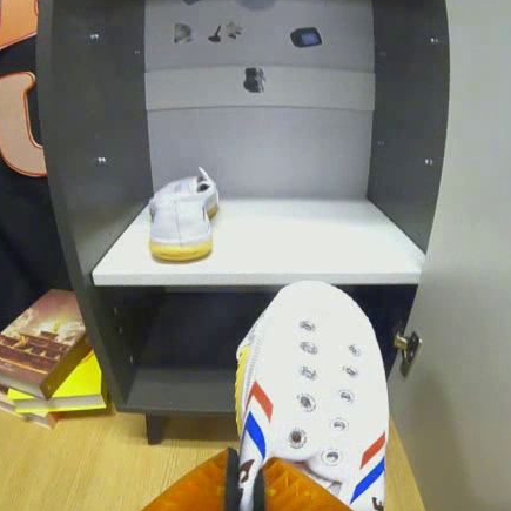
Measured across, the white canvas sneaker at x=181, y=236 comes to 54 millimeters.
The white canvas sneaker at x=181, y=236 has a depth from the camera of 332 millimeters.
